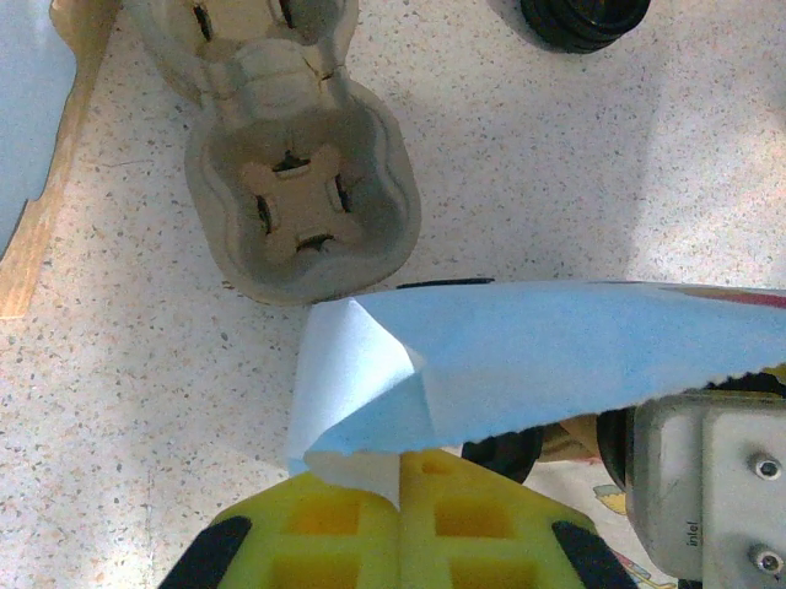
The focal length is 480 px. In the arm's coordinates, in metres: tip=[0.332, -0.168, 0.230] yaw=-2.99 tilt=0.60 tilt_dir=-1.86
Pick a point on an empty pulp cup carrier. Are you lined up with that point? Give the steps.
Empty pulp cup carrier: at (301, 209)
Spot straight below the gripper: (306, 369)
Error right in the picture: about -0.006 m
Error up in the picture: about 0.092 m
Picture right, in the arm's axes = (cos(yaw), sin(yaw)) = (cos(-2.99), sin(-2.99)) = (-0.989, -0.151)
Picture up, in the arm's axes = (-sin(yaw), cos(yaw)) = (0.151, -0.989)
Move = error right * picture right + error up * picture up = -0.006 * (-0.989, -0.151) + 0.092 * (0.151, -0.989) = (0.020, -0.090) m
New position = tip + move = (0.332, -0.168) + (0.020, -0.090) = (0.352, -0.258) m
Length of the move = sqrt(0.020^2 + (-0.090)^2) = 0.092 m
Lined up (within 0.02 m)? 0.092 >= 0.02, so no
